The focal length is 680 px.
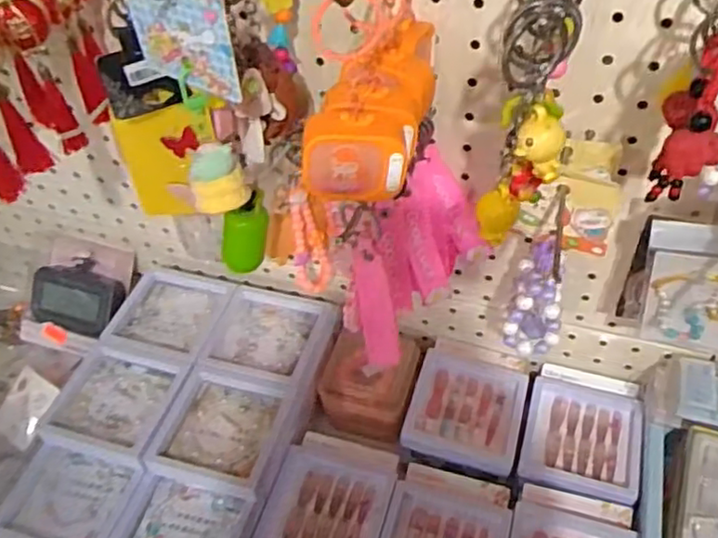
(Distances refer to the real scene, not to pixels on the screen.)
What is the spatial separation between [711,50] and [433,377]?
347 millimetres

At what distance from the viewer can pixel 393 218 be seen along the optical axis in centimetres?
42.4

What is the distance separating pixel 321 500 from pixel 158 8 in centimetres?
37.3

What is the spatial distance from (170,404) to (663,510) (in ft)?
1.223

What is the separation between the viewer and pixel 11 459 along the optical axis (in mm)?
561

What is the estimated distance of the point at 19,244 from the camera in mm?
719

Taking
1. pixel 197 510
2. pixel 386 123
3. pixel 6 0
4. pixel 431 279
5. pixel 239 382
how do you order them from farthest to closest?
pixel 239 382, pixel 197 510, pixel 431 279, pixel 6 0, pixel 386 123

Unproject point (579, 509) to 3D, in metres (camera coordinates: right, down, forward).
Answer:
(0.166, 0.181, 0.511)

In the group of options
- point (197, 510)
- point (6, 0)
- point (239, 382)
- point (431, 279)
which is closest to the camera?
point (6, 0)

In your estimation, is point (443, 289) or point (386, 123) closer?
point (386, 123)

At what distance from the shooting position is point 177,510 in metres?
0.506

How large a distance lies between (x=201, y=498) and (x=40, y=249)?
36.1cm

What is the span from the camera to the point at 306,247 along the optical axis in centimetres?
51.2

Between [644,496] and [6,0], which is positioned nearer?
[6,0]

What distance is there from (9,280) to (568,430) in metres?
0.611

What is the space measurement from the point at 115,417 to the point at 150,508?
0.259ft

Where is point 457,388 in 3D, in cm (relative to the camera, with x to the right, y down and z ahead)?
(8.4, 10.1, 57.8)

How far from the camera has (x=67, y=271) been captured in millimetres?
671

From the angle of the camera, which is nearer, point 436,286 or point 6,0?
point 6,0

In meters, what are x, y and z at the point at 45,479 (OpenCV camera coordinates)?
(-0.238, 0.159, 0.519)

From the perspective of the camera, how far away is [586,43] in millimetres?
375

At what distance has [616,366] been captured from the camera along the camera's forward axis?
563 mm

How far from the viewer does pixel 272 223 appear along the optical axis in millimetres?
488
